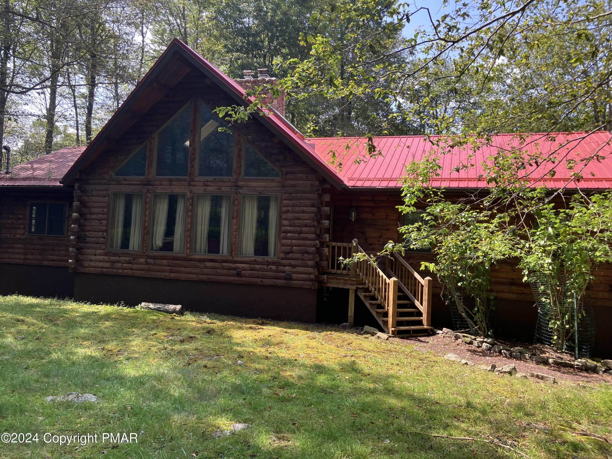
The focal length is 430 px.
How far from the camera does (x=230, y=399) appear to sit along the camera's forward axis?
5.05m

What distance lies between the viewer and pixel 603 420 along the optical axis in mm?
5254

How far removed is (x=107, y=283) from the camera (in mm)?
12266

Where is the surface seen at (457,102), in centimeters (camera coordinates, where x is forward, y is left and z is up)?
(2450, -873, 729)

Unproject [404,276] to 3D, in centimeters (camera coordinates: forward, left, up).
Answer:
(1131, -262, -124)

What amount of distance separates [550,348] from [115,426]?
29.9 ft

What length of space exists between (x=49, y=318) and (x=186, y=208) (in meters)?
4.26

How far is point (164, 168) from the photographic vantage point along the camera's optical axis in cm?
1207

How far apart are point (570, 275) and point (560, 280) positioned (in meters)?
0.29

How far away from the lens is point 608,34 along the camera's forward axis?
5.67m

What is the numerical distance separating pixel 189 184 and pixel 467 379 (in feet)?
28.0

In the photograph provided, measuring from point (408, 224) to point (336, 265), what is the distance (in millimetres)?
2729

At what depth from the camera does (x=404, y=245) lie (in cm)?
706

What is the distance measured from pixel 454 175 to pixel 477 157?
169 cm

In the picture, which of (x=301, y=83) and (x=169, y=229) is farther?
(x=169, y=229)

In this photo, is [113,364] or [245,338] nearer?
[113,364]

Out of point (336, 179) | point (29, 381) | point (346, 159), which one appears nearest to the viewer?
point (29, 381)

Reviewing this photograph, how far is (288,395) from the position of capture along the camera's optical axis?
5.39 metres

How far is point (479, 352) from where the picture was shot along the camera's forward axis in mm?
8711

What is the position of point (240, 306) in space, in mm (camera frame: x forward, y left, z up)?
(11320, 1749, -2047)

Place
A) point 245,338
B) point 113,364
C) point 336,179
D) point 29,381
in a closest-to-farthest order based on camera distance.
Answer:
point 29,381, point 113,364, point 245,338, point 336,179

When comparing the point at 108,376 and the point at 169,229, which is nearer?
the point at 108,376

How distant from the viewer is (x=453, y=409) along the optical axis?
17.1ft
